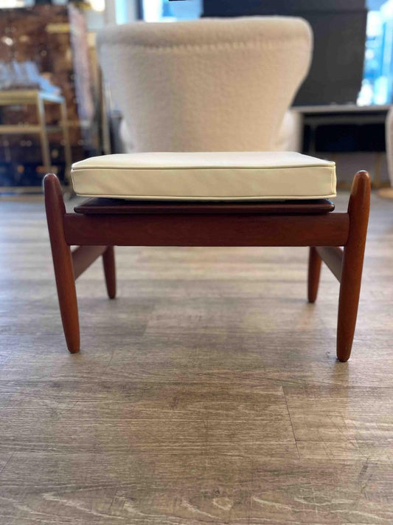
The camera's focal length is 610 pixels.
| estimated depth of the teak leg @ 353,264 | 1168 mm. |
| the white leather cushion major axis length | 490 mm. |
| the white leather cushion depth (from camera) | 1122 mm. |
